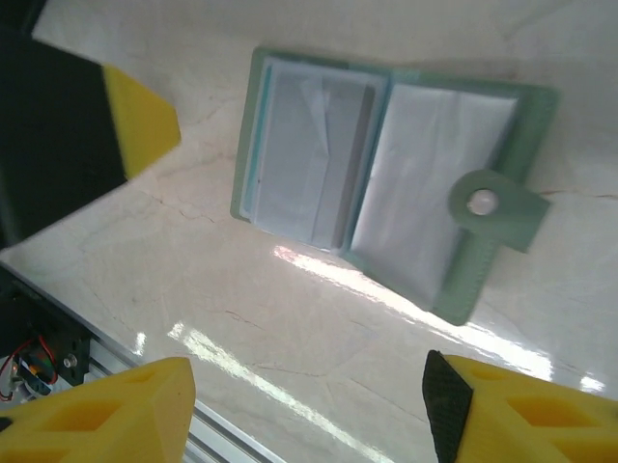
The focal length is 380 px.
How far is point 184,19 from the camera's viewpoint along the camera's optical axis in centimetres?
24.1

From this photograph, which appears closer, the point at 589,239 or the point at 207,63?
the point at 589,239

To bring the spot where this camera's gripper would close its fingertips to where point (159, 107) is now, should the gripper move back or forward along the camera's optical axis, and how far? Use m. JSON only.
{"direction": "forward", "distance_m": 0.043}

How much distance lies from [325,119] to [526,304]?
135mm

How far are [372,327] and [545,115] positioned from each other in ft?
0.452

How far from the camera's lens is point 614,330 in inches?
6.53

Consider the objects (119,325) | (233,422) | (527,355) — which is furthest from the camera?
(119,325)

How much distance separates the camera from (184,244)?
28.2 cm

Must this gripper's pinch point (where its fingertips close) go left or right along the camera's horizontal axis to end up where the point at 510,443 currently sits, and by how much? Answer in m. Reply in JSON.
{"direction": "right", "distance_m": 0.029}

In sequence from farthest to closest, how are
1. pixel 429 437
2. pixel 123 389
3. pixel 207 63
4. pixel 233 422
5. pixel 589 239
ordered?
pixel 233 422 → pixel 207 63 → pixel 429 437 → pixel 589 239 → pixel 123 389

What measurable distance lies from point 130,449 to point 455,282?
0.508 feet

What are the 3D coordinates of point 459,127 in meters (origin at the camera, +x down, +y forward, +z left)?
(-0.047, 0.167, -0.069)

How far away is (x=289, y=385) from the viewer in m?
0.262

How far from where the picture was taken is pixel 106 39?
0.278 m

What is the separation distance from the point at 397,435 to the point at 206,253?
6.84 inches

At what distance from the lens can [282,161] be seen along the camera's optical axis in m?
0.213

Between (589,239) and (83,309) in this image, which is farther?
(83,309)

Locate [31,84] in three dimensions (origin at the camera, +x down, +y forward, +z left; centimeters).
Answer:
(-4.0, 10.0, 7.3)

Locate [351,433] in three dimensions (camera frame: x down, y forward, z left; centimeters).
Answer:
(13.1, 24.5, -3.1)

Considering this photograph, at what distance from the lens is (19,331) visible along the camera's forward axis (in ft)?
1.251

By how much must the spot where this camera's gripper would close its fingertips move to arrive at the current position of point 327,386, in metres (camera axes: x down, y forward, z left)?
(0.065, 0.154, -0.014)

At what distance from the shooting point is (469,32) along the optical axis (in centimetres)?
16.9

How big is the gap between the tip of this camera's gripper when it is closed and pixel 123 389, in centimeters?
4.2

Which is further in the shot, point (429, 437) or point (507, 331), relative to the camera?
point (429, 437)

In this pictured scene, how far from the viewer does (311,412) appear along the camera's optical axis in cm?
25.8

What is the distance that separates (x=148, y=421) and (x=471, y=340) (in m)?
0.174

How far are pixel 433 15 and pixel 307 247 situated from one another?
13.7cm
